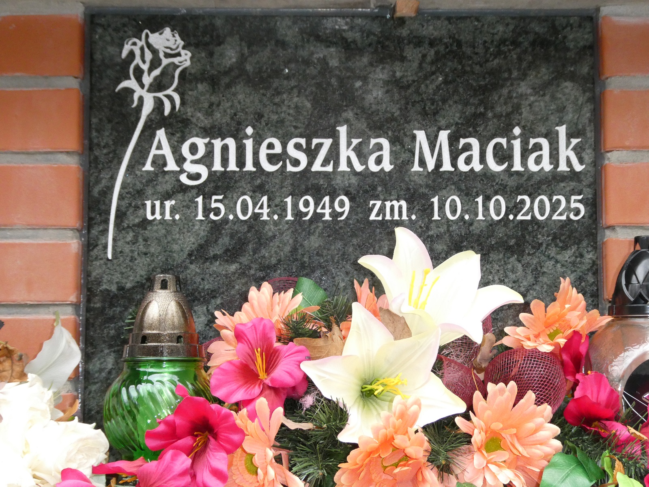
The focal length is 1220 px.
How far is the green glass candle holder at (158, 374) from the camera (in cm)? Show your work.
Endpoints: (178, 276), (113, 447)
Real size ≈ 17.4 cm
Apparent size = √((178 - 113)² + (447 - 276)²) = 183 px
Depth = focal length × real size / apparent size = 1220 × 17.4 / 183 = 116.0 cm
